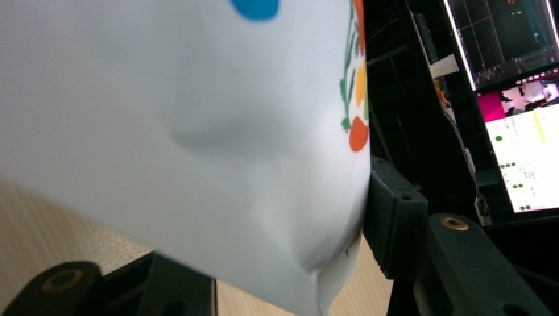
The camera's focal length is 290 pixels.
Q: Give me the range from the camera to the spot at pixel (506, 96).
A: around 72.5 inches
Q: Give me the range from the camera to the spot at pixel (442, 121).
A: around 40.9 inches
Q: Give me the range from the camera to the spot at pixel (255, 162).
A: around 2.2 inches
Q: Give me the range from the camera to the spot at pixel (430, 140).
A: around 41.8 inches
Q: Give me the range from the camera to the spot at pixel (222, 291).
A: around 7.7 inches
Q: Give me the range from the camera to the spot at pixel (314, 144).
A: around 2.5 inches
